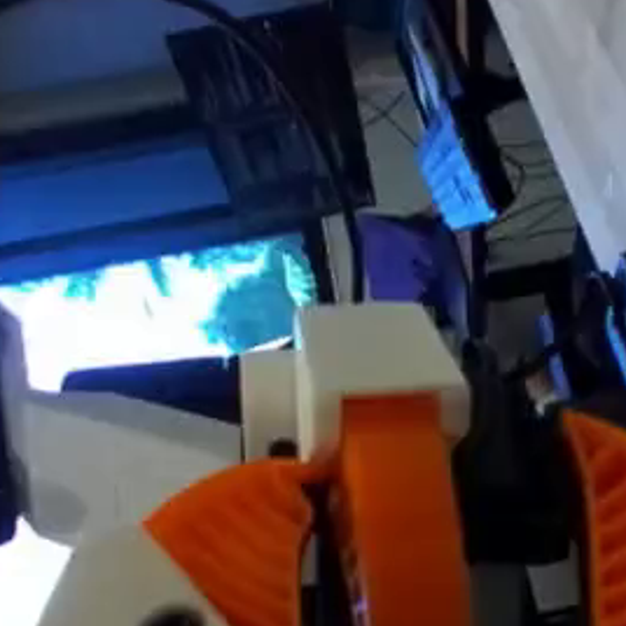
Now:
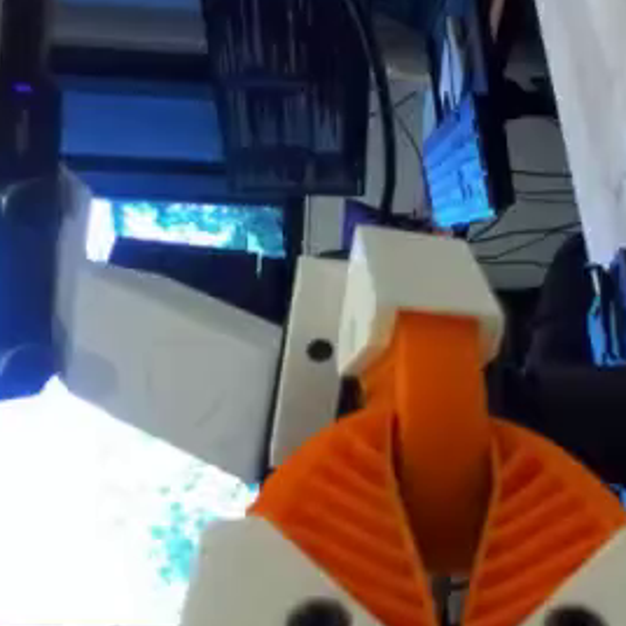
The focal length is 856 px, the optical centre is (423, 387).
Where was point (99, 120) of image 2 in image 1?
[106, 188]
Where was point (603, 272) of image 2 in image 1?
[611, 279]
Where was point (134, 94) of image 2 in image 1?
[136, 156]
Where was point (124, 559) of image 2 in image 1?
hidden
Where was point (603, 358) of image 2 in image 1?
out of view
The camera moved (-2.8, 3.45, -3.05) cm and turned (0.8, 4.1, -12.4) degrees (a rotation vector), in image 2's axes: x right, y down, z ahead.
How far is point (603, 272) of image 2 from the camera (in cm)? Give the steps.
Match in image 1: (611, 279)
Lens distortion: small
With the camera's turn undone = (611, 279) rotated by (-0.8, -4.1, 12.4) degrees = (565, 328)
Parallax in y = 328 − 272 = 56 px
Pixels from centre = 328 − 387 = -59 px
Depth = (focal length × move down − pixels from centre × move ahead) ÷ parallax = (856 × 3.45 − (-59) × (-3.05)) ÷ 56 = (2953.2 − 179.95) ÷ 56 = 2773.25 ÷ 56 = 49.5 cm
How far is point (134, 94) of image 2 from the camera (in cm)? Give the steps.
Match in image 1: (136, 156)
Lens distortion: small
With the camera's turn undone = (136, 156) rotated by (-0.8, -4.1, 12.4) degrees = (125, 99)
Parallax in x = 125 − 134 = -9 px, too small to triangulate
Estimated depth ≈ 365.1 cm
